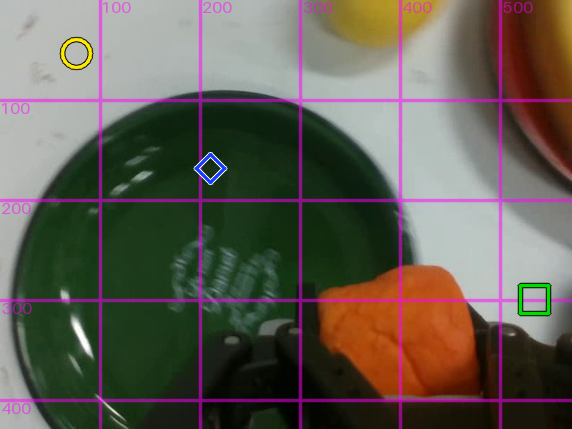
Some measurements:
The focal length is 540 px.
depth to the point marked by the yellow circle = 35.2 centimetres
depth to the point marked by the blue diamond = 33.1 centimetres
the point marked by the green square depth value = 31.1 centimetres
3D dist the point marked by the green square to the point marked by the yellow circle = 31.9 centimetres
